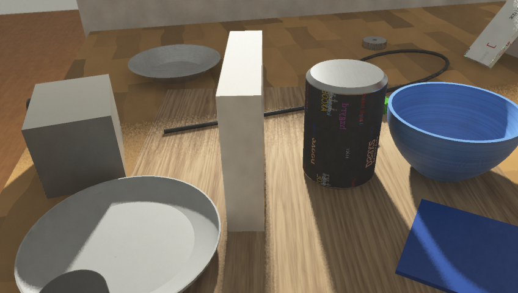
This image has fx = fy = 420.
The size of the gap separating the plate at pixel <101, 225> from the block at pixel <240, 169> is 0.6 cm.
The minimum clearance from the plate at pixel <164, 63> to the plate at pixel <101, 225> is 22.8 cm.
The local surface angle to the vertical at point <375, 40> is 89 deg.
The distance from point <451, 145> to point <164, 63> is 48.9 cm.
